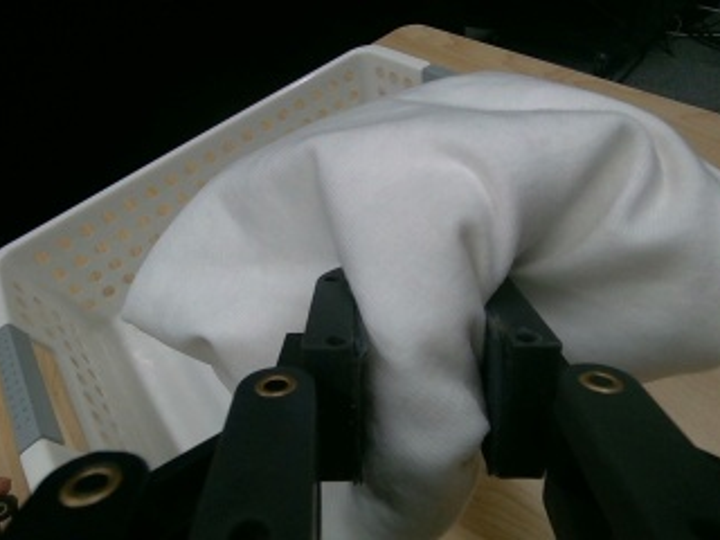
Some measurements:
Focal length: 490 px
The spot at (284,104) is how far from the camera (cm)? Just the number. 34.2
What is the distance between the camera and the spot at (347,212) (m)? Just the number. 0.084
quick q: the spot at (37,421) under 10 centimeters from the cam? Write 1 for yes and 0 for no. 0
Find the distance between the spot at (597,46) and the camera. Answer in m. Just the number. 1.468
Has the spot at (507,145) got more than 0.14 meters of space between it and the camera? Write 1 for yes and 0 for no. 0
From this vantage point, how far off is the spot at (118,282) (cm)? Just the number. 33.5
